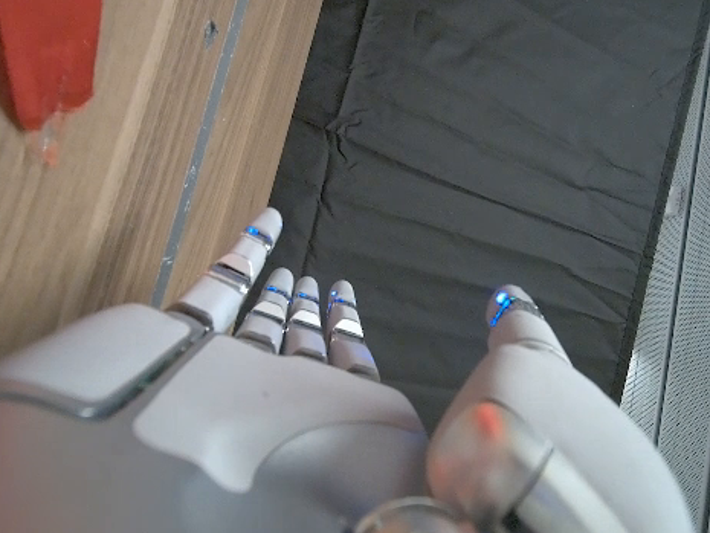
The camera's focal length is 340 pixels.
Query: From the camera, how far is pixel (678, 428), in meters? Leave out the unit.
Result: 1.245
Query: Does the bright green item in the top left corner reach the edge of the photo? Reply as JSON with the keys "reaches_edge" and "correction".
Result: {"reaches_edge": true, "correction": "The item in the top left corner is red, not green."}
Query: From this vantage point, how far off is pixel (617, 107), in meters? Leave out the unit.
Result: 0.756
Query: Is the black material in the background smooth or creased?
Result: The black material is creased.
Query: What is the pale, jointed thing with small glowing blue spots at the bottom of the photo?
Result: A robotic hand
